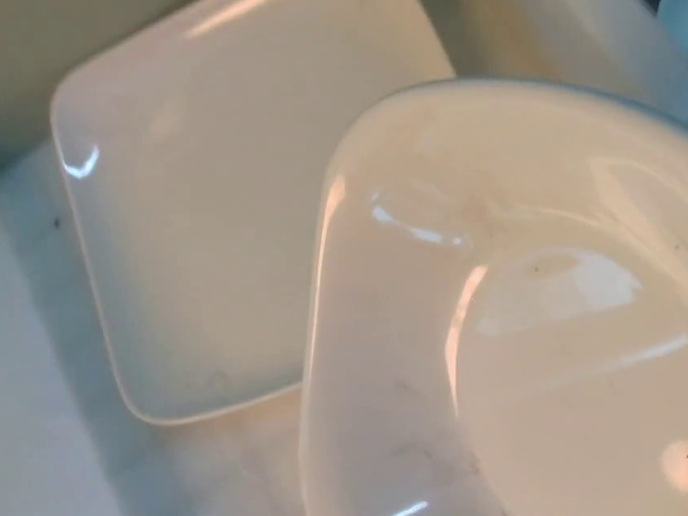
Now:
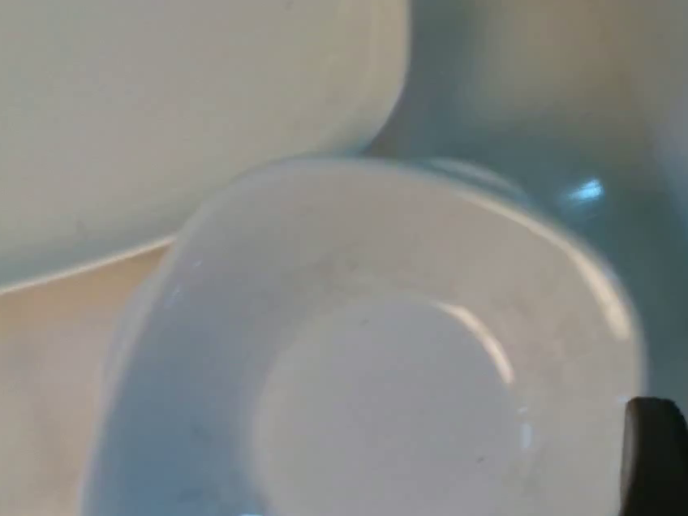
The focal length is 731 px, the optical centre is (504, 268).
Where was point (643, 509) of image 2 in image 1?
on the gripper
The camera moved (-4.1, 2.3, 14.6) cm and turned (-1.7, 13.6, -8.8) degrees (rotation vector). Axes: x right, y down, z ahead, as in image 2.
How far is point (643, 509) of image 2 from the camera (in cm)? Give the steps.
Match in image 1: it moves with the camera, so can't triangulate
Depth by eye ≈ 8.1 cm
